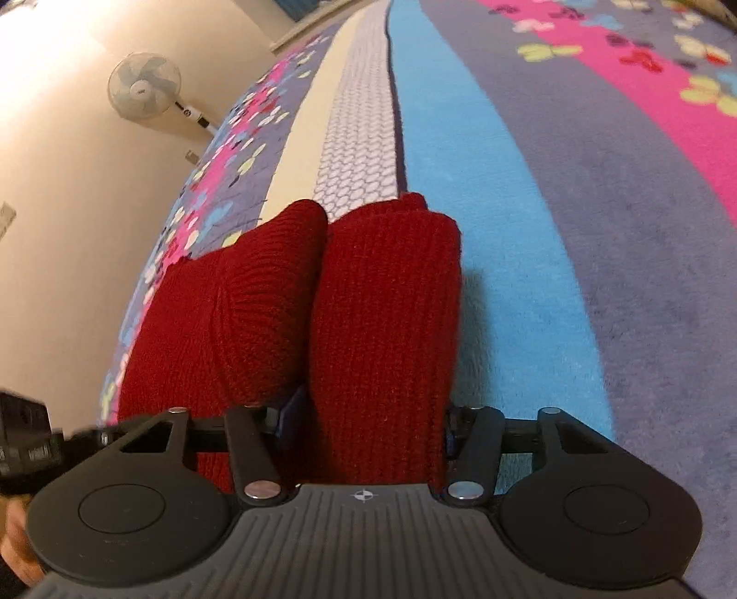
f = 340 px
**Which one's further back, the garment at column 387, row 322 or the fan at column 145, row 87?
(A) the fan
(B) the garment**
(A) the fan

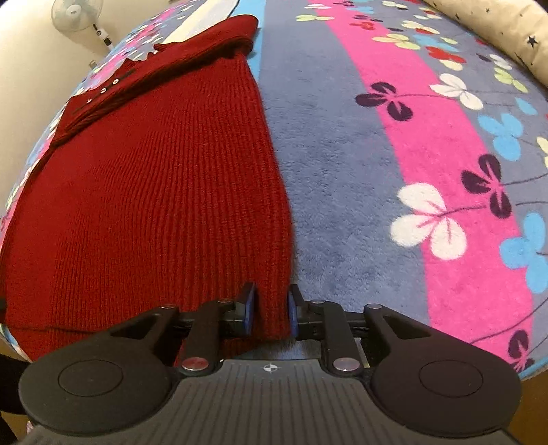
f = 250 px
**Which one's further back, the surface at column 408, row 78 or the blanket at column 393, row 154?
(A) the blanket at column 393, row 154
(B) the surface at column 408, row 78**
(B) the surface at column 408, row 78

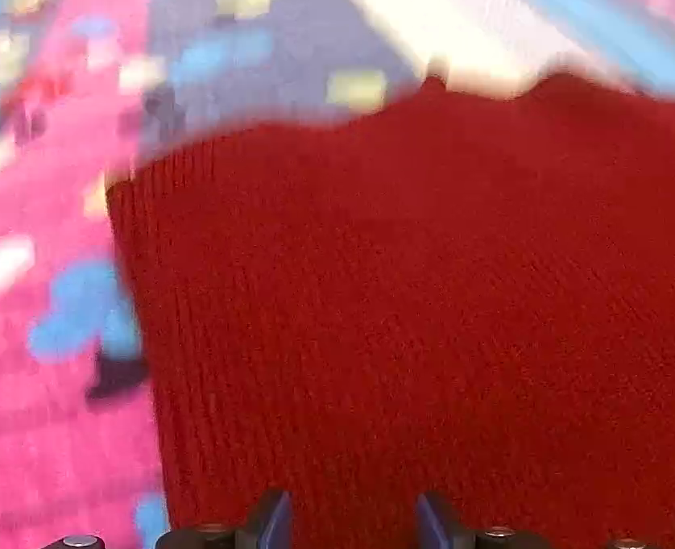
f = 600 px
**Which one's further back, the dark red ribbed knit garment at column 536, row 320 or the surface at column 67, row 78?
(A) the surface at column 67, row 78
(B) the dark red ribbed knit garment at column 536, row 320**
(A) the surface at column 67, row 78

